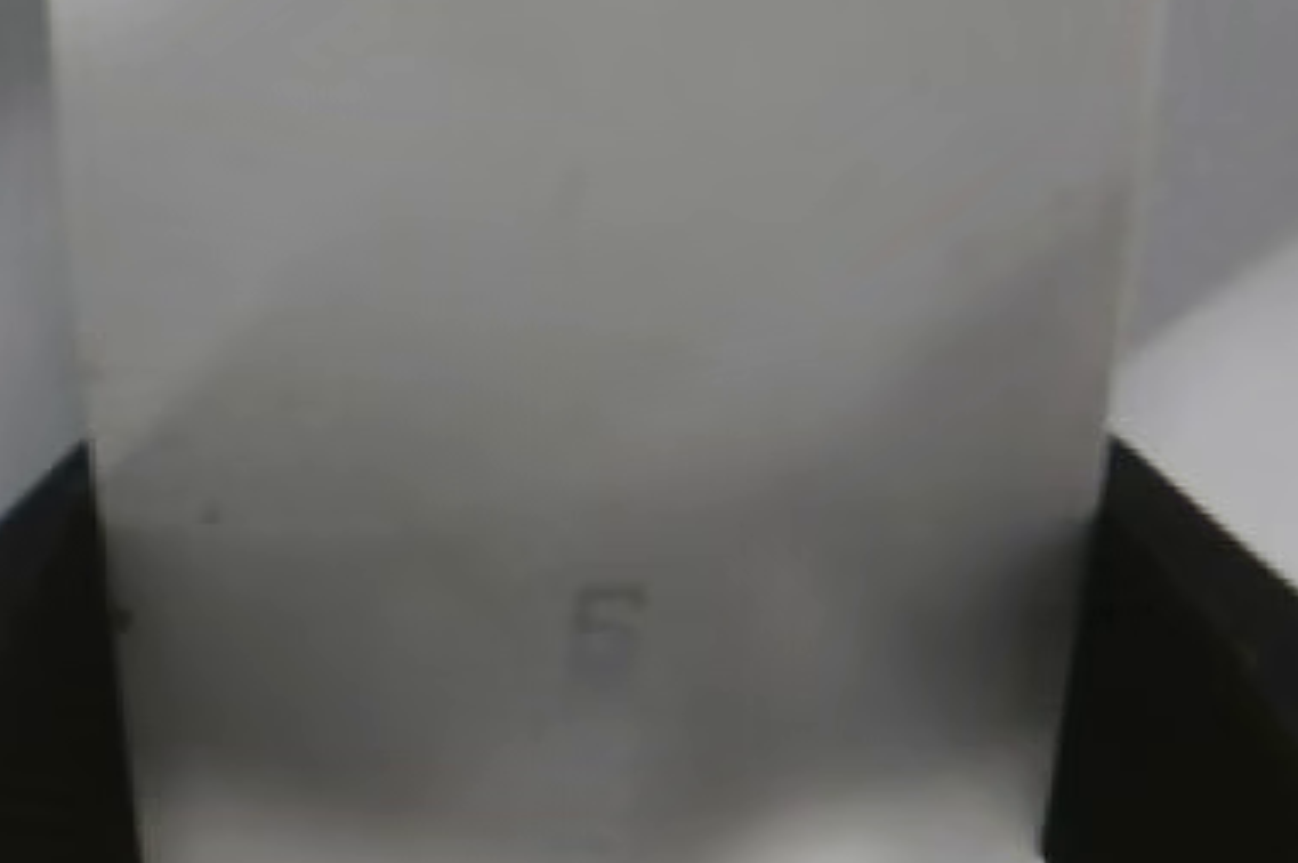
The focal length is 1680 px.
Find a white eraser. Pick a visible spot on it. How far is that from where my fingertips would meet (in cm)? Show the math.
Where the fingertips would meet: pixel (590, 540), depth ≈ 12.1 cm
White eraser: pixel (601, 186), depth ≈ 9.2 cm
Ahead = object depth - fingertip depth = 9.2 - 12.1 = -2.9 cm
Right of the fingertips ≈ 0.1 cm
Down from the fingertips ≈ -2.6 cm
Distance = √(ahead² + right² + down²) = √((-2.9)² + 0.1² + (-2.6)²) = 3.9 cm
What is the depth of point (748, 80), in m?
0.091
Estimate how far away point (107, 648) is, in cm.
9.9
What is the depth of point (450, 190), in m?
0.092
